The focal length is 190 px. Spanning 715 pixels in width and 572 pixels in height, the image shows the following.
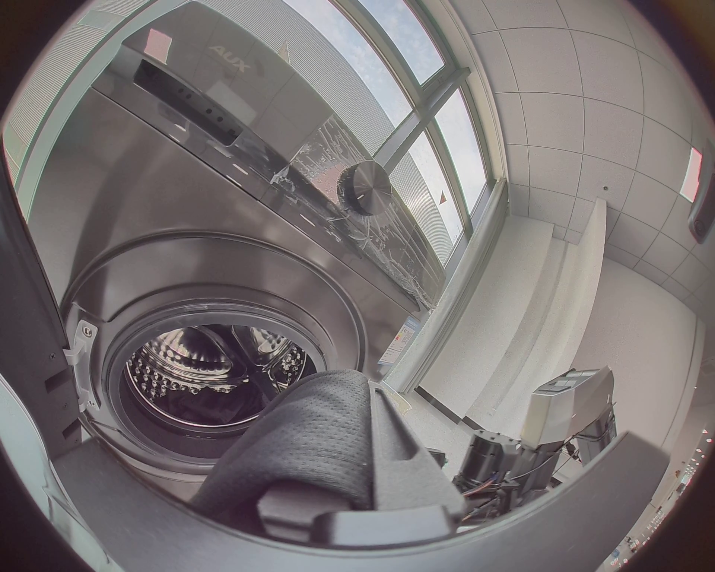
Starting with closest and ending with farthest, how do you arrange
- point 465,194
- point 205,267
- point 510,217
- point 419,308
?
point 205,267
point 419,308
point 465,194
point 510,217

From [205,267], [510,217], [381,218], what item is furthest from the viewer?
[510,217]

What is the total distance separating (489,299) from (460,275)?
60.2 centimetres

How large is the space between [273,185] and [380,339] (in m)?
0.273

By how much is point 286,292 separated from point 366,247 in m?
0.105

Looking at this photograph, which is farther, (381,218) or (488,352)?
(488,352)

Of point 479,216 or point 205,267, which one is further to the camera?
point 479,216

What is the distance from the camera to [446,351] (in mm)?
2119

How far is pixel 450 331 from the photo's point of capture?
82.21 inches

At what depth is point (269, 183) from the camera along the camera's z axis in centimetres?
14.1

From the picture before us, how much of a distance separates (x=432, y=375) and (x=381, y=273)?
2.335 m

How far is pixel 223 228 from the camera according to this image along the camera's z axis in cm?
13.7

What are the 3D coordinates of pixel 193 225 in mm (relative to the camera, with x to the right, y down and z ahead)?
(-130, -48, 121)

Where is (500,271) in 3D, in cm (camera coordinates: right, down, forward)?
(175.9, -17.1, 202.9)

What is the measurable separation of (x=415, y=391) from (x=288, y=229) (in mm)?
2528

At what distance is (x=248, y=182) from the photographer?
132mm

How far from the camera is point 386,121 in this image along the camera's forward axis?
38.19 inches

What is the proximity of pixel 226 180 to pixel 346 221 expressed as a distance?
117mm

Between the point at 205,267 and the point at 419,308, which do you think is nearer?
the point at 205,267

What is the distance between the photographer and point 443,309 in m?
1.850

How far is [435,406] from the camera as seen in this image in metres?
1.961

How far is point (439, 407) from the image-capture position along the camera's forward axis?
1936 millimetres

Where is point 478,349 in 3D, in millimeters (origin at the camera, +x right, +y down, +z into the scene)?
(1385, 724, 1918)
